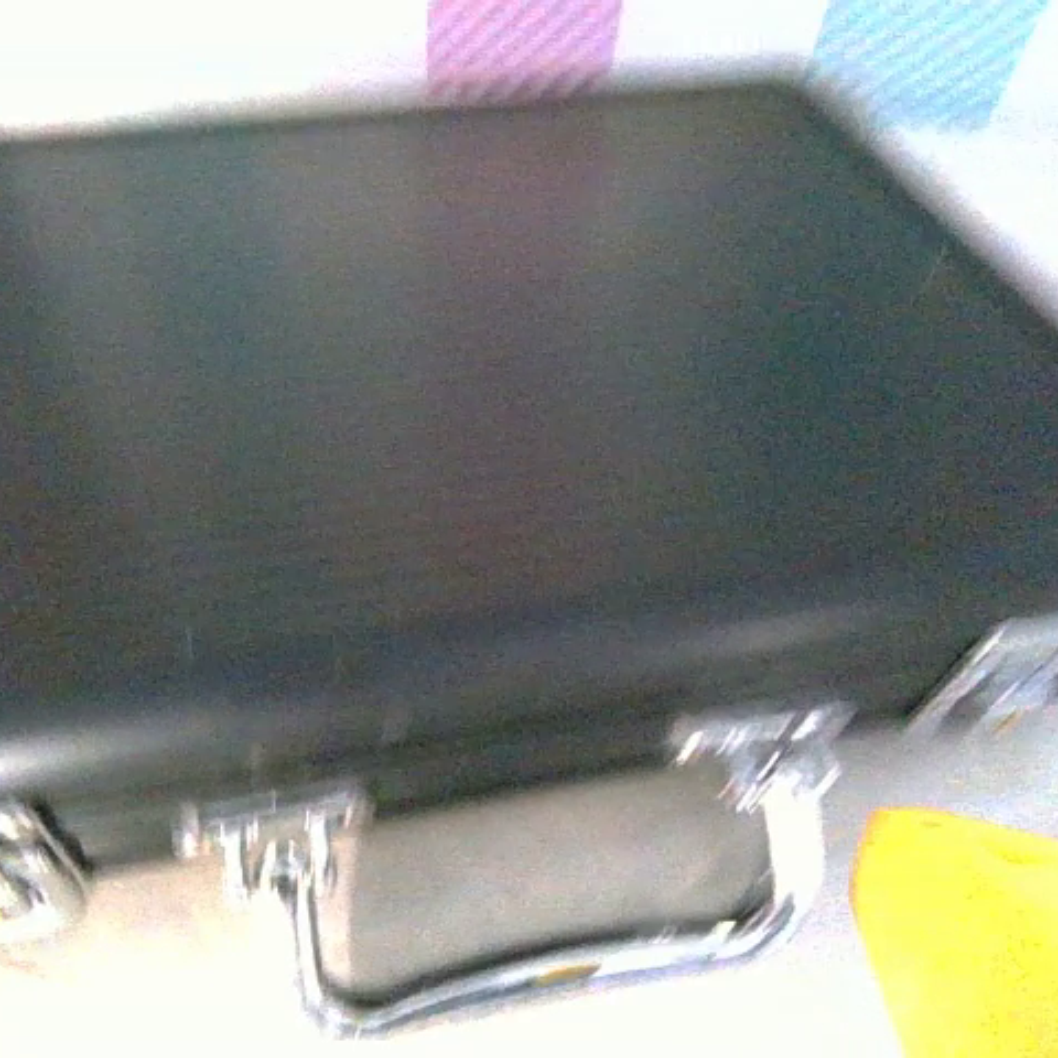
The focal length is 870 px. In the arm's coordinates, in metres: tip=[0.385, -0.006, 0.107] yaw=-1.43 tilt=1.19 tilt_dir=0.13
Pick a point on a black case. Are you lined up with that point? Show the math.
Black case: pixel (417, 452)
Going straight down, the gripper lands at: (405, 1033)
Error right in the picture ≈ 0.002 m
Error up in the picture ≈ 0.086 m
Picture right, in the arm's axes = (cos(yaw), sin(yaw)) = (cos(-1.43), sin(-1.43)) = (0.140, -0.990)
Picture up, in the arm's axes = (-sin(yaw), cos(yaw)) = (0.990, 0.140)
Move = error right * picture right + error up * picture up = 0.002 * (0.140, -0.990) + 0.086 * (0.990, 0.140) = (0.085, 0.010) m
Target = tip + move = (0.385, -0.006) + (0.085, 0.010) = (0.470, 0.004) m
Distance to move = sqrt(0.085^2 + 0.010^2) = 0.086 m
Lined up (within 0.02 m)? 0.086 >= 0.02, so no
